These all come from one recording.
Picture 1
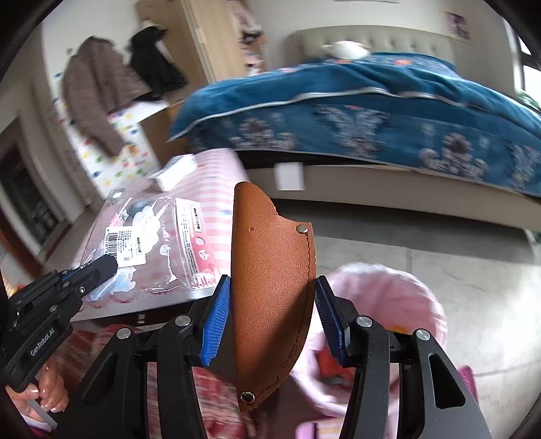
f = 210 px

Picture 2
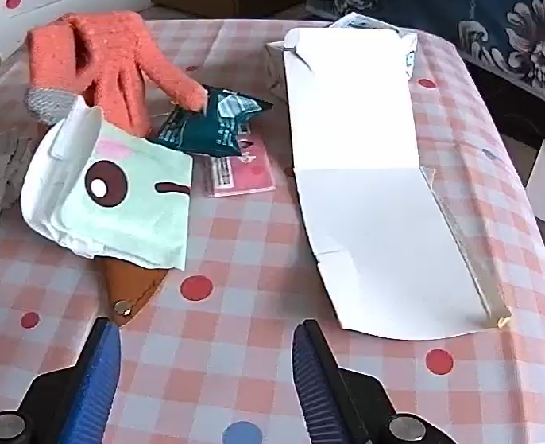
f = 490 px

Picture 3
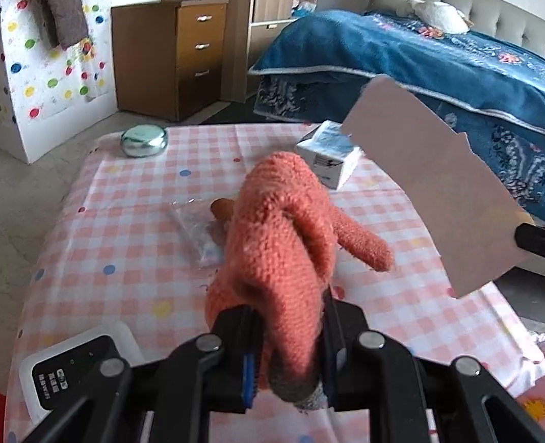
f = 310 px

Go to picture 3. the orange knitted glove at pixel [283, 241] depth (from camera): 87 mm
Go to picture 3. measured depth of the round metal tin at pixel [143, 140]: 381 mm
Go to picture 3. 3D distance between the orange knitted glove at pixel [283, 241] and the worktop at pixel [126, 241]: 236 mm
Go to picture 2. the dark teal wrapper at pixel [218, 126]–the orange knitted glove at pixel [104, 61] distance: 76 mm
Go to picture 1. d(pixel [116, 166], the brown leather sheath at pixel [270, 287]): 1790 mm
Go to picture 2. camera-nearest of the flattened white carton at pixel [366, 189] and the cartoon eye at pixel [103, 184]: The cartoon eye
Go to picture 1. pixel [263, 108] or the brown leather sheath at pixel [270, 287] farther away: Pixel [263, 108]
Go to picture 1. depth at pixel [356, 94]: 398 mm
